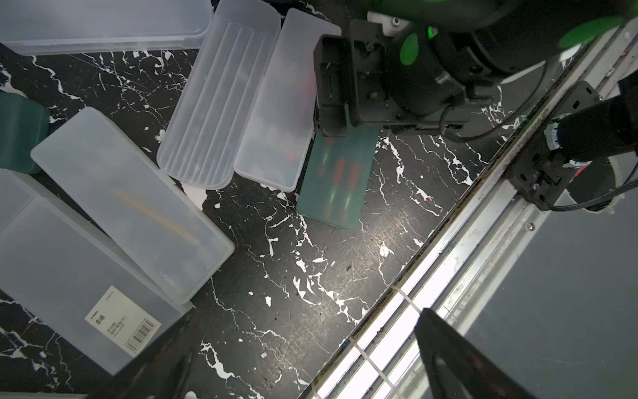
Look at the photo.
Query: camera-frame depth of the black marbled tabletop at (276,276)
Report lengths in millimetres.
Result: 243 mm
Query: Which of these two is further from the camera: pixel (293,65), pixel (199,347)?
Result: pixel (293,65)
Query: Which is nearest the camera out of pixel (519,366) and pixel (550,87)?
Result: pixel (519,366)
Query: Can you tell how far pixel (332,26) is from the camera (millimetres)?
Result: 265 mm
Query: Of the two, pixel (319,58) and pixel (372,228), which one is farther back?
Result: pixel (372,228)
